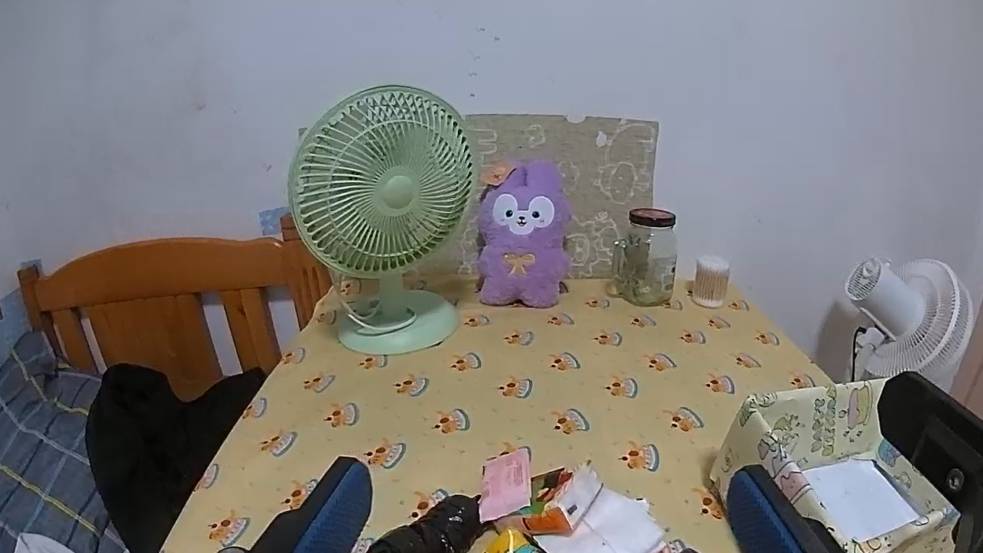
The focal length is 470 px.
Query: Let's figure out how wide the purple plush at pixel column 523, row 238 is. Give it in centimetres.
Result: The real-world width of the purple plush at pixel column 523, row 238 is close to 12.6 centimetres.
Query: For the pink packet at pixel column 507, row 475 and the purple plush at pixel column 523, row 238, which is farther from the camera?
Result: Comparing how far the pink packet at pixel column 507, row 475 and the purple plush at pixel column 523, row 238 are from the camera, the farther is the purple plush.
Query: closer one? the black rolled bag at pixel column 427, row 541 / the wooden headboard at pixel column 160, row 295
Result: Of the black rolled bag at pixel column 427, row 541 and the wooden headboard at pixel column 160, row 295, nearest the camera position is the black rolled bag.
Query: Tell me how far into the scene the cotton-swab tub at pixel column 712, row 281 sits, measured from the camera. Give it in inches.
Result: From the viewpoint of this photo, the cotton-swab tub at pixel column 712, row 281 is 28.0 inches away.
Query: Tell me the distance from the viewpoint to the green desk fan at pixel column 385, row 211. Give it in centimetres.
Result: The camera sees the green desk fan at pixel column 385, row 211 at a depth of 45.6 centimetres.
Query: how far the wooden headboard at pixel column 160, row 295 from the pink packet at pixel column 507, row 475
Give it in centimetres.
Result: A string stretched from the wooden headboard at pixel column 160, row 295 to the pink packet at pixel column 507, row 475 would measure 83.6 centimetres.
